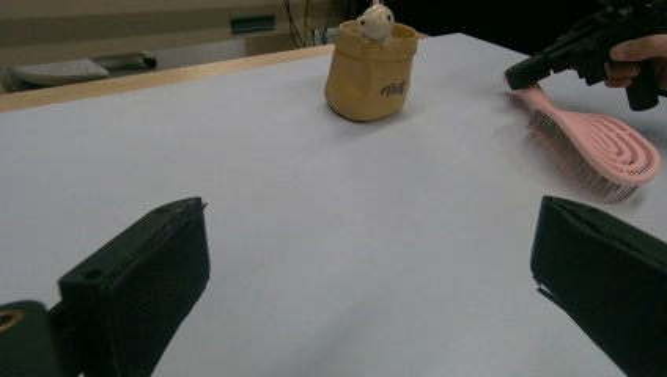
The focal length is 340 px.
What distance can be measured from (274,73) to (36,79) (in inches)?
63.54

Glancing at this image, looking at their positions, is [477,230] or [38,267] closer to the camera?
[38,267]

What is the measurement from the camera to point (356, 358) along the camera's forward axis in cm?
15.4

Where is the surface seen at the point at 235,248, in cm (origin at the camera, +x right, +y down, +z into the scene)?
(-5.7, 3.5, 19.7)

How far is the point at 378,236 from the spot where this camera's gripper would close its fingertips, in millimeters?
107

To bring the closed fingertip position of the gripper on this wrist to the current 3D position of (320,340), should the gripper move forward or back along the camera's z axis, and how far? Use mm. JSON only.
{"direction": "forward", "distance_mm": 46}

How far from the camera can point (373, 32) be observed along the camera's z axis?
275mm

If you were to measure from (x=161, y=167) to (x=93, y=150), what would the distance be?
0.060 meters

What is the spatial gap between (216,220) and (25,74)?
178.2 cm

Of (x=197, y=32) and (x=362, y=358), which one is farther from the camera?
(x=197, y=32)

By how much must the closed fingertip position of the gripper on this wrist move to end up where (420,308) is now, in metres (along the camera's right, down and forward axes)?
(0.036, 0.055, 0.064)

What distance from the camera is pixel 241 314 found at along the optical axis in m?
0.165

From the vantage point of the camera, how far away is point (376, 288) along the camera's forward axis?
0.185 meters

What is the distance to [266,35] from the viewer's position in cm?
154.6

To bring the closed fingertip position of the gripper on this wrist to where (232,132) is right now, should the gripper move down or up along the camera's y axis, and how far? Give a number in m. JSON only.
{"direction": "up", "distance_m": 0.056}

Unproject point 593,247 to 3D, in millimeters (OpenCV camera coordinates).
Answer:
(56, 13, 73)

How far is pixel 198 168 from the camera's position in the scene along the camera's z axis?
25.4cm

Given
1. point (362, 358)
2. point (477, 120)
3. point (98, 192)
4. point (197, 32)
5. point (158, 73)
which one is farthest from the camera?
point (197, 32)

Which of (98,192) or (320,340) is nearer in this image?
(320,340)

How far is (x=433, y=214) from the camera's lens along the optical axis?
23.8 centimetres

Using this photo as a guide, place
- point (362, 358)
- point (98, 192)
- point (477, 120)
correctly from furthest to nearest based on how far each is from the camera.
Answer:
point (477, 120) → point (98, 192) → point (362, 358)

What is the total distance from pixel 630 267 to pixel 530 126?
0.332m

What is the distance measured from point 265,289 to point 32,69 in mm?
1837

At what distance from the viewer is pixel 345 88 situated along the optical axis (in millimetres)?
318

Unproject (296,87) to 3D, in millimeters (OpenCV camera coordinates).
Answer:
(-42, -115, 388)

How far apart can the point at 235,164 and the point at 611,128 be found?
12.64 inches

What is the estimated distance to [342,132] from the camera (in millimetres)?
315
